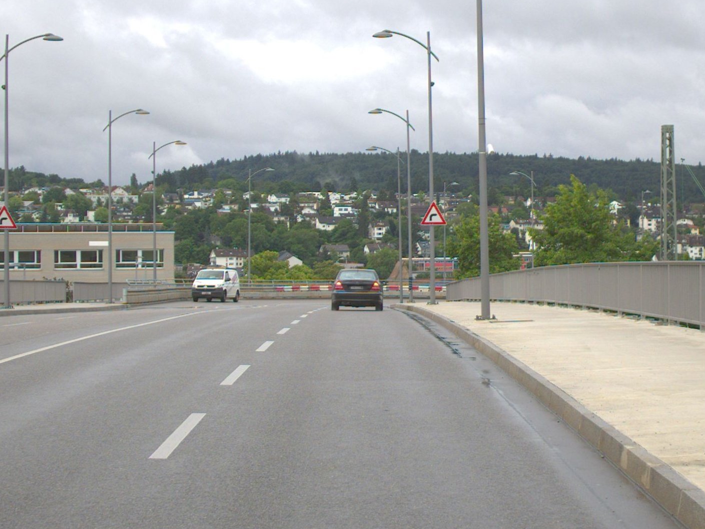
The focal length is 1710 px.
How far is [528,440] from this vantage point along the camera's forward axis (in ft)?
43.9

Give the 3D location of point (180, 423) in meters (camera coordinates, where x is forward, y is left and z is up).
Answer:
(14.01, 1.41, -1.28)

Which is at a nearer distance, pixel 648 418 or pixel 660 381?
pixel 648 418

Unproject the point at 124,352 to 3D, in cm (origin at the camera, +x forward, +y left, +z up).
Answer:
(2187, 290, -111)

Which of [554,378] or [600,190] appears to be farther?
[600,190]

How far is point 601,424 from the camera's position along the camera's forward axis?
13.0 meters

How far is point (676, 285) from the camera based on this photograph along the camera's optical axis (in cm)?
2683

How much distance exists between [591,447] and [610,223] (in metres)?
65.4

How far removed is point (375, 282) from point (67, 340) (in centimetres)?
3071

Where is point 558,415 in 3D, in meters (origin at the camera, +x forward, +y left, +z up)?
(15.31, -1.84, -1.34)

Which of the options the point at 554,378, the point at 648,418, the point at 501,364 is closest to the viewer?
the point at 648,418

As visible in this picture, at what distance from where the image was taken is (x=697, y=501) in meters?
9.39

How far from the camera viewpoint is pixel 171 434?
43.8 ft

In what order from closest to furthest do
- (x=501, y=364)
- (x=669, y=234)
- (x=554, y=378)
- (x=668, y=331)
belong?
(x=554, y=378), (x=501, y=364), (x=668, y=331), (x=669, y=234)

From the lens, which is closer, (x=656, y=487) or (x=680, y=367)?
(x=656, y=487)

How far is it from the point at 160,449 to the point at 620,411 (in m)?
3.86

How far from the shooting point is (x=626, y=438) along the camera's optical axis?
39.9ft

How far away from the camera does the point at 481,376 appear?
19.0 metres

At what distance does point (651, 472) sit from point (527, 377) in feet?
27.2

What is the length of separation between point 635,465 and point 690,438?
1.23 m

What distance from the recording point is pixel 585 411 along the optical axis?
1388 cm

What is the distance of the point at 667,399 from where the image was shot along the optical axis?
14612mm

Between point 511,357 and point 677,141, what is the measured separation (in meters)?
51.5
